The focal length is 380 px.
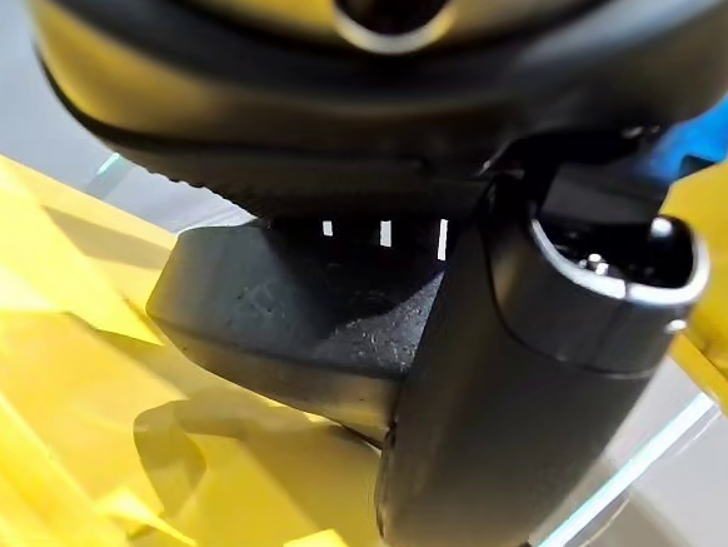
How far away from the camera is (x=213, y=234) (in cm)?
11.0

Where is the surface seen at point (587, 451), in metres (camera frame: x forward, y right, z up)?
(0.062, 0.039, -0.031)

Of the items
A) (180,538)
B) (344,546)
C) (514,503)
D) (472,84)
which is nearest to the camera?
(472,84)

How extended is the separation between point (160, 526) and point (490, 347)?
0.295ft

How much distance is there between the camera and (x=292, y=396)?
8.8cm

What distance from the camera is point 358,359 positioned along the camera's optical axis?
7.7 cm

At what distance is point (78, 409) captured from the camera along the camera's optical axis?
0.345ft

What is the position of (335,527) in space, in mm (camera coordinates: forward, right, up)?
(133, -10, -93)

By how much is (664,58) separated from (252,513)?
0.139 m

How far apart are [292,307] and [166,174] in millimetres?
36

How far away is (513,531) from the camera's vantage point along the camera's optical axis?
0.072 metres

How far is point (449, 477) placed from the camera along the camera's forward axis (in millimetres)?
69

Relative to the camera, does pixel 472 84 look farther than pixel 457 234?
No

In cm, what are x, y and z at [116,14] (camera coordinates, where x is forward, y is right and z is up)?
(4.5, -2.8, 2.9)

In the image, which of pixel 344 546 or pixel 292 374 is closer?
pixel 292 374

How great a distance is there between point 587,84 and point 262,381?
0.085m

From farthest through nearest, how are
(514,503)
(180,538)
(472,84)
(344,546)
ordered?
(344,546) → (180,538) → (514,503) → (472,84)

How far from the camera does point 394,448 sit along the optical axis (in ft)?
0.257

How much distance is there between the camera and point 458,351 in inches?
2.45

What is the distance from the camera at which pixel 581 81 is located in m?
0.045

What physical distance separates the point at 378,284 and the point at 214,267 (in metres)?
0.049

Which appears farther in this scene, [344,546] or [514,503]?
[344,546]
